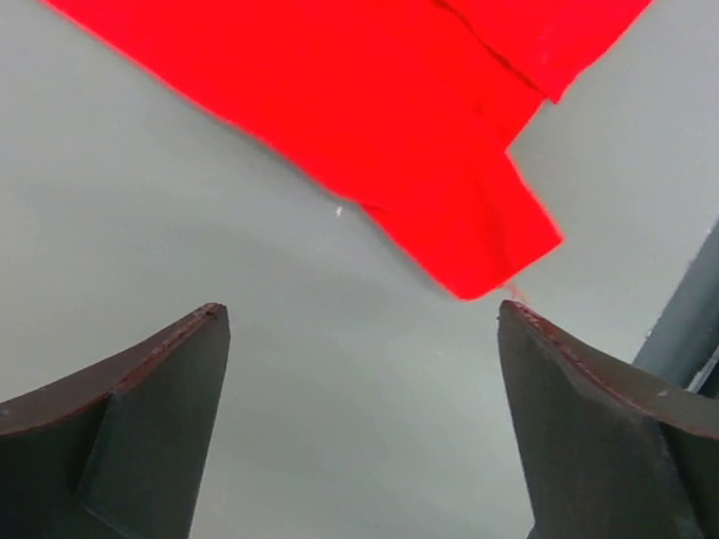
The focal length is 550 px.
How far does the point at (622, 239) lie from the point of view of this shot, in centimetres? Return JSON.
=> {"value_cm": 22.1}
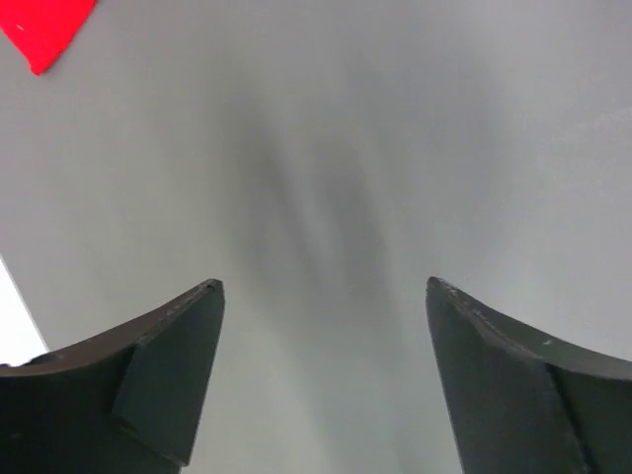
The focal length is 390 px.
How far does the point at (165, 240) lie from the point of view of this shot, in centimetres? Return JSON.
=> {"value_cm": 22.8}
